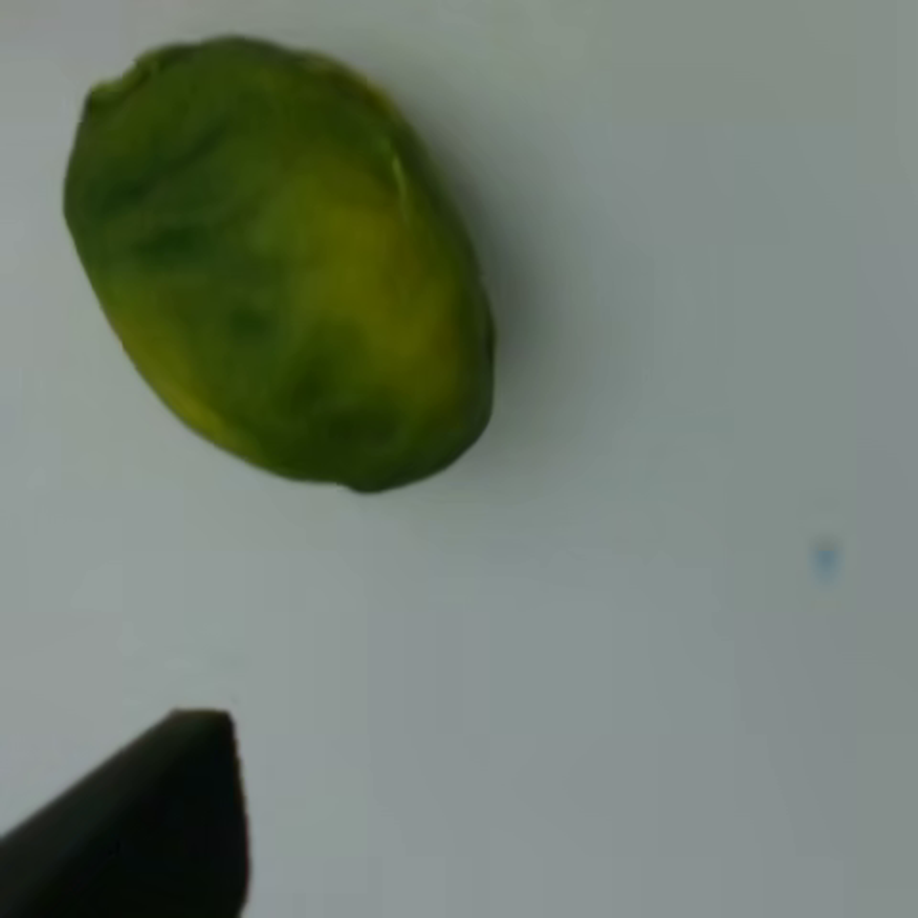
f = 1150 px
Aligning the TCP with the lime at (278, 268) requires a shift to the left.
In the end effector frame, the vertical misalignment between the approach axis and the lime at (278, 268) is 3.5 cm up.
